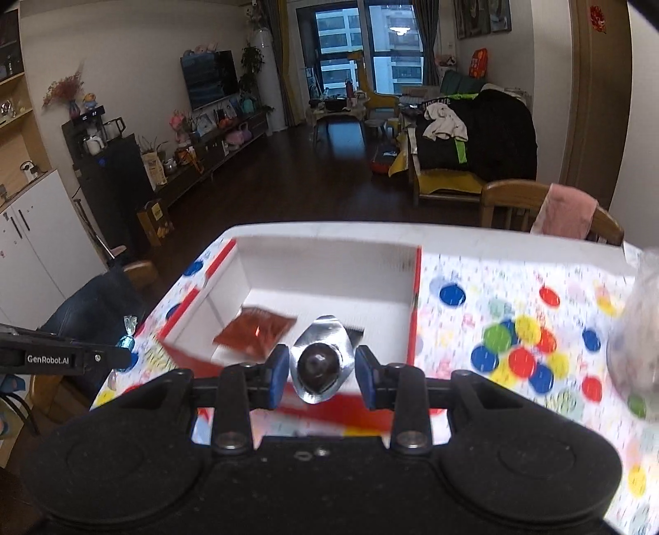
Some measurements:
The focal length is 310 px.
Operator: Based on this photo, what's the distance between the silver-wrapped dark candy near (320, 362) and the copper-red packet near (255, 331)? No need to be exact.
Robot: Around 10 inches
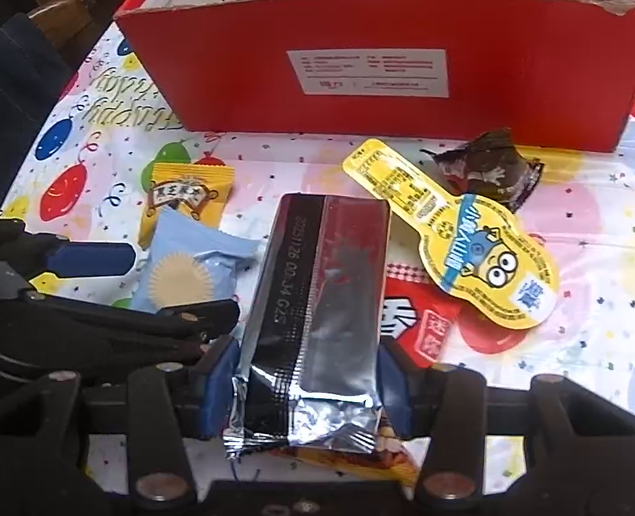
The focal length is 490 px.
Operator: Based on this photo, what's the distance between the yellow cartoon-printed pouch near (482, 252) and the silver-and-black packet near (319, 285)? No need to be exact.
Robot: Around 4 inches
